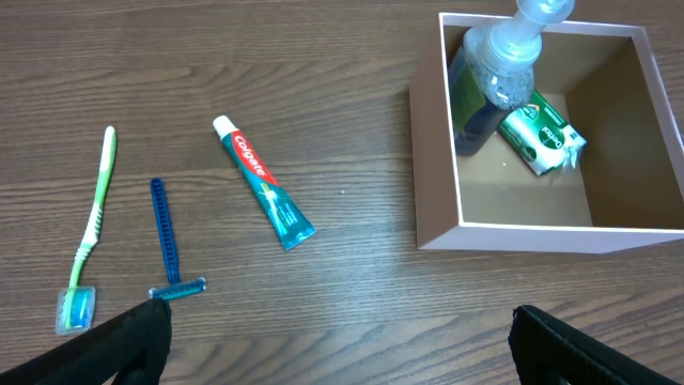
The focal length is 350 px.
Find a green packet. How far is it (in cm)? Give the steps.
Pixel: (545, 139)
Edge pixels: (523, 159), (564, 119)
Apparent size = sqrt((564 - 523)^2 + (159 - 119)^2) = 57 px
Real size ≈ 5.6 cm
Depth = focal length * real size / apparent size = 350 * 5.6 / 57 = 34.4 cm
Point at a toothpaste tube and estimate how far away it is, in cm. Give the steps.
Pixel: (295, 229)
Edge pixels: (212, 122), (301, 241)
Apparent size = sqrt((301 - 212)^2 + (241 - 122)^2) = 149 px
Real size ≈ 14.7 cm
Depth = focal length * real size / apparent size = 350 * 14.7 / 149 = 34.5 cm
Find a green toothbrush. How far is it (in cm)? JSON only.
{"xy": [77, 295], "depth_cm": 28.4}
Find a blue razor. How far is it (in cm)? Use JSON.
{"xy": [179, 290], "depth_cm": 29.8}
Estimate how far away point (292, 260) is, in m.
0.318
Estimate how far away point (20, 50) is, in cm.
36.9
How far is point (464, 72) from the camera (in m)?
0.278
